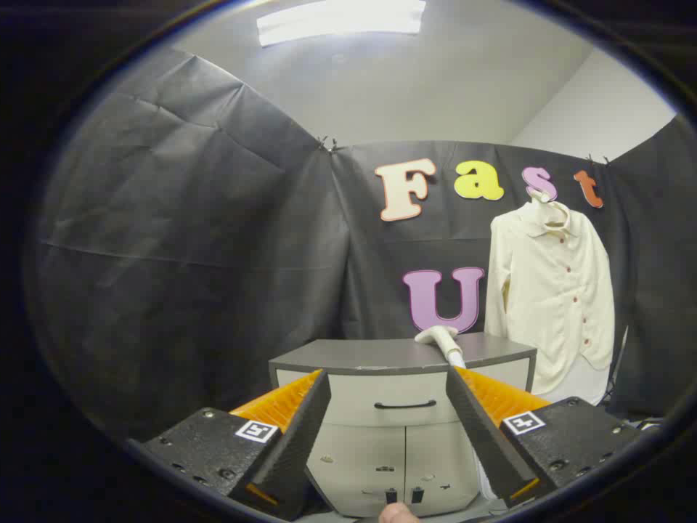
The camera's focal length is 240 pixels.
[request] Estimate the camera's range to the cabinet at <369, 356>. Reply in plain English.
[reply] Seen from the camera, the cabinet at <369, 356> lies at a depth of 452 mm.
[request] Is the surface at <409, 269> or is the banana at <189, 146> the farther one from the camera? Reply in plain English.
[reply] There isn't a banana in this view.
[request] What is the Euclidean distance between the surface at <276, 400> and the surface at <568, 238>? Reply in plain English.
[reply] The actual distance between the surface at <276, 400> and the surface at <568, 238> is close to 786 mm.
